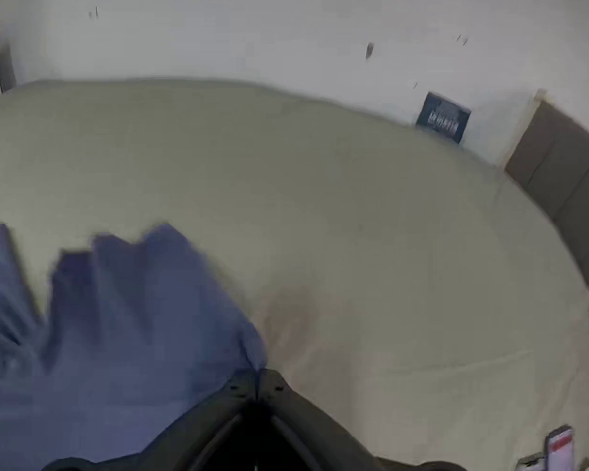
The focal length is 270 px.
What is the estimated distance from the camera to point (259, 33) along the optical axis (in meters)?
0.672

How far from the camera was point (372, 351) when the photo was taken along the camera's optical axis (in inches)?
8.67

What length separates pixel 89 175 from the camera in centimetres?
29.5

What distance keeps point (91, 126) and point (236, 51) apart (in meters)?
0.527

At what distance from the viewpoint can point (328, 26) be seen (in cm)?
64.5

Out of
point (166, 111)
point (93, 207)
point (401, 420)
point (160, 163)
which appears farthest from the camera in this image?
point (166, 111)

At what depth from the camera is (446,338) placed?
24.5cm

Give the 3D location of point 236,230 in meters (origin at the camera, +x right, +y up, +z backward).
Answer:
(-0.061, 0.005, -0.282)

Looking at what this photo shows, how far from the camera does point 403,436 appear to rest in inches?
6.71

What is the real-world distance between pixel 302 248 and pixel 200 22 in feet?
2.713

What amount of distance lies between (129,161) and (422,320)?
42.8cm

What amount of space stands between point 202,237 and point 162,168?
145 mm

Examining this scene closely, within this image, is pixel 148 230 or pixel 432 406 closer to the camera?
pixel 432 406

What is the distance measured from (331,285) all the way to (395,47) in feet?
2.586

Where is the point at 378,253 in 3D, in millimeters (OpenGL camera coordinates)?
(98, -20, -306)

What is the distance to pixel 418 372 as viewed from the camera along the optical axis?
213mm

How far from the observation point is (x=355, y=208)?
357mm

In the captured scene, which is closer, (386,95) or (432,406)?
(432,406)

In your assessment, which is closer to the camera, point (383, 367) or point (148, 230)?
point (383, 367)

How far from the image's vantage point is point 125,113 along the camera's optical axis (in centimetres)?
45.2

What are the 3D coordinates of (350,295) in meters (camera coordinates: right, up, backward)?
(0.056, -0.058, -0.256)

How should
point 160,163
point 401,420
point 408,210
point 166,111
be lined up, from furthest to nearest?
point 166,111 > point 408,210 > point 160,163 > point 401,420

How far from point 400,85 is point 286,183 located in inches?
25.83
